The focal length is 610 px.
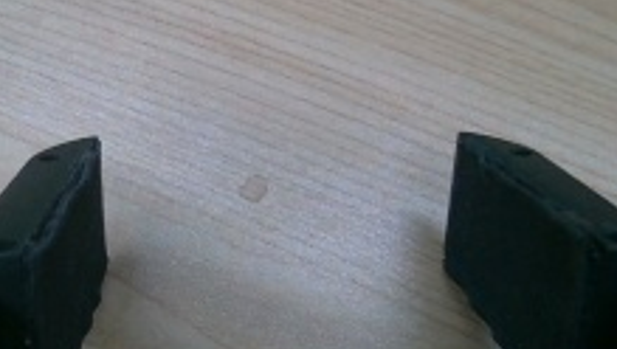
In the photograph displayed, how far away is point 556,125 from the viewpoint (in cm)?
12.9

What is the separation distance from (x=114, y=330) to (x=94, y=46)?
6.2 centimetres

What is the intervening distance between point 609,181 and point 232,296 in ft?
0.244

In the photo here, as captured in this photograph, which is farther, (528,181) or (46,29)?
(46,29)

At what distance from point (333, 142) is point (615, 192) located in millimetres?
53

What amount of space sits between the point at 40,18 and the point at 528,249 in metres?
0.110

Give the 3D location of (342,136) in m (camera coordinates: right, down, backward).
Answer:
(0.006, -0.008, -0.123)

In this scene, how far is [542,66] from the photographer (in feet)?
0.445

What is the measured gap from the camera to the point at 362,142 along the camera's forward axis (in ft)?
0.402

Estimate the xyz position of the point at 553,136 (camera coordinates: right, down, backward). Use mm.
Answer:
(47, -8, -128)

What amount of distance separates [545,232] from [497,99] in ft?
0.204

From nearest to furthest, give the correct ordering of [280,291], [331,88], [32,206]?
[32,206] → [280,291] → [331,88]

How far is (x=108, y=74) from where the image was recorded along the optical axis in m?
0.124

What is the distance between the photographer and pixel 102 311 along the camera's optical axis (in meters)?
0.102

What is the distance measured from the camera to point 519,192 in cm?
7.7

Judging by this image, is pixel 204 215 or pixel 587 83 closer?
pixel 204 215

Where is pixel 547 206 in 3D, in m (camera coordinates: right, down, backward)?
(0.026, 0.003, -0.073)

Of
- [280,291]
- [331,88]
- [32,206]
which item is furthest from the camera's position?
[331,88]

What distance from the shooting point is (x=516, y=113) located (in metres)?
0.129

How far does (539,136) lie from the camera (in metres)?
0.127

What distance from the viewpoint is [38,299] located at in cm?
6.2

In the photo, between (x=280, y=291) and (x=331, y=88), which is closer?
(x=280, y=291)

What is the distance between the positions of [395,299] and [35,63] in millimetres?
87
